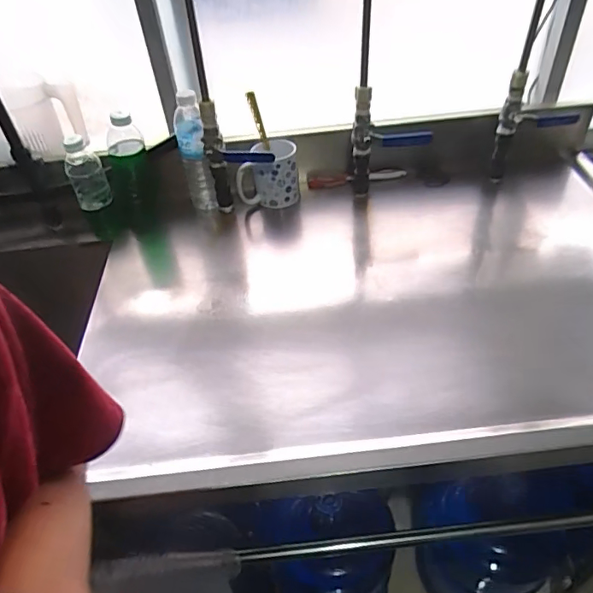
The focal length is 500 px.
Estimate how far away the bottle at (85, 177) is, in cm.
81.0
